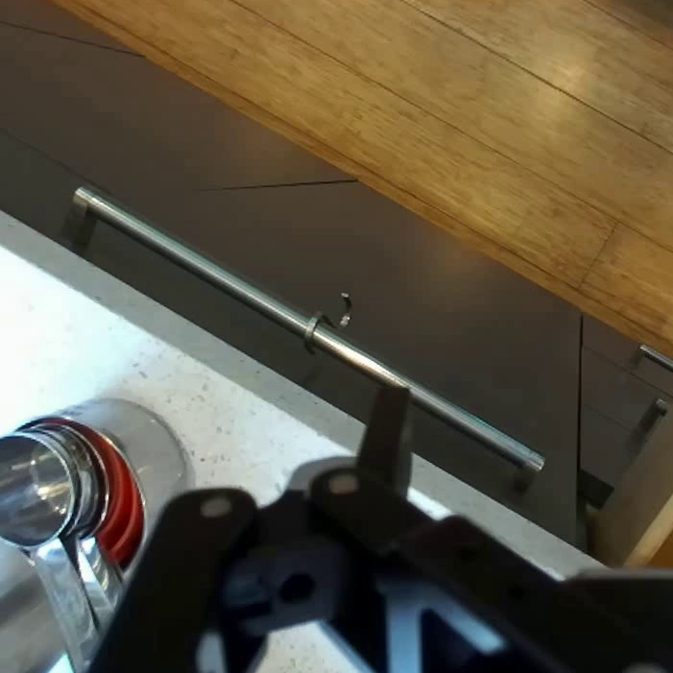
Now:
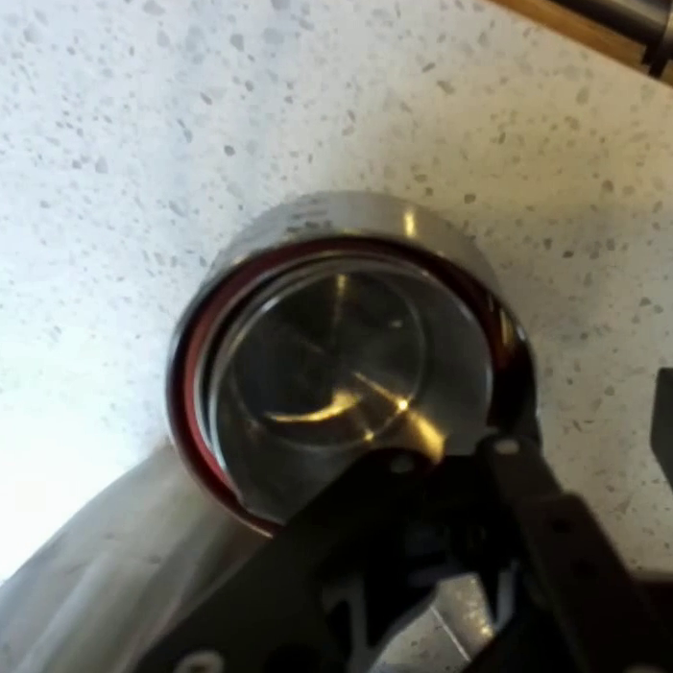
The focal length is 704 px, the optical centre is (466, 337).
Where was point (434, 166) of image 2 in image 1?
[138, 407]
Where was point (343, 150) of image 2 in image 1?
[95, 397]
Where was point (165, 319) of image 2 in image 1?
hidden
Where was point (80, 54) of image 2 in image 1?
out of view
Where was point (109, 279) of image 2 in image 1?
out of view
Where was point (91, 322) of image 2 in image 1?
out of view
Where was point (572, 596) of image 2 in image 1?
on the gripper
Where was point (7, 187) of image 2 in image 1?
out of view
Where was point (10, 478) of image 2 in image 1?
out of view
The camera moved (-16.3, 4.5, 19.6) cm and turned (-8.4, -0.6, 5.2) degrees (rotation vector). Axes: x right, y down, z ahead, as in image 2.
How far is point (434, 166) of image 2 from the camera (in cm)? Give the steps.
Same point in image 1: (138, 407)
Lens distortion: small
With the camera's turn undone = (138, 407) rotated by (8.4, 0.6, -5.2) degrees = (152, 332)
Shift in x = 152 - 434 = -282 px
Pixels from centre = 152 - 466 = -314 px
Depth = (focal length * move right - pixels from centre * move ahead) / shift = (704 * (-16.3) - (-314) * 19.6) / (-282) = (-11475.2 - (-6154.4)) / (-282) = -5320.8 / (-282) = 18.9 cm
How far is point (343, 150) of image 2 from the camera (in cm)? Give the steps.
Same point in image 1: (95, 397)
Lens distortion: small
With the camera's turn undone = (95, 397) rotated by (8.4, 0.6, -5.2) degrees = (108, 326)
Shift in x = 108 - 343 = -235 px
Pixels from centre = 108 - 466 = -358 px
Depth = (focal length * move right - pixels from centre * move ahead) / shift = (704 * (-16.3) - (-358) * 19.6) / (-235) = (-11475.2 - (-7016.8)) / (-235) = -4458.4 / (-235) = 19.0 cm
